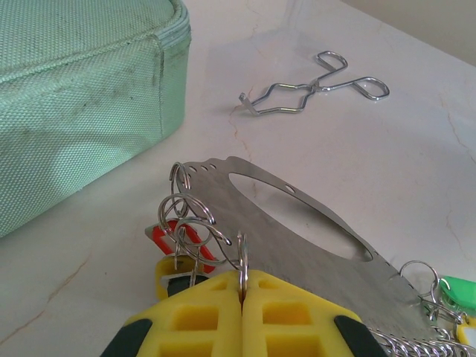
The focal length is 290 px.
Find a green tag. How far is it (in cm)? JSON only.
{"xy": [460, 290], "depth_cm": 19.2}
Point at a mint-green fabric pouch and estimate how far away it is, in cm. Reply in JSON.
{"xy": [93, 71], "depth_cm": 14.6}
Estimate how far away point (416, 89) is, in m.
0.39
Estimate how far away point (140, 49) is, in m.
0.16
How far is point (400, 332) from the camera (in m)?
0.17
